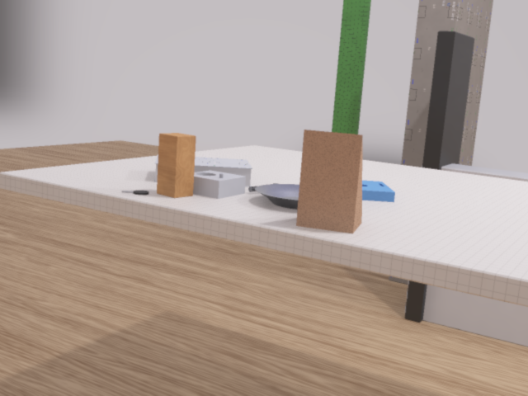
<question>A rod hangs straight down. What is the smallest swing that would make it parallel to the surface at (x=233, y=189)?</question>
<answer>0 deg</answer>
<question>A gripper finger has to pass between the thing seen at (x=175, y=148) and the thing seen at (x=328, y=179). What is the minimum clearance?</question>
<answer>0.203 metres</answer>
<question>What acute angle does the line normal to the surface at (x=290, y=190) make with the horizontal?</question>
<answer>62 deg</answer>
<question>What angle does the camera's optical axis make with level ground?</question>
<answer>11 deg</answer>
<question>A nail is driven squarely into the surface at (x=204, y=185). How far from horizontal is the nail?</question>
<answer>0 deg</answer>
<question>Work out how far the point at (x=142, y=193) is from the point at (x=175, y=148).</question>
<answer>0.090 metres</answer>
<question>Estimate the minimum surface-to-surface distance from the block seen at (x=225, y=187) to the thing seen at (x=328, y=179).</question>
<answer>0.162 metres</answer>
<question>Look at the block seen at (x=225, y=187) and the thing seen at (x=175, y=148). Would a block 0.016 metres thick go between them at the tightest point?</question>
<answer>No</answer>
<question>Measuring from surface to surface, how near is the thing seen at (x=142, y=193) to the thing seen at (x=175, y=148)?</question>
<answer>0.012 metres</answer>
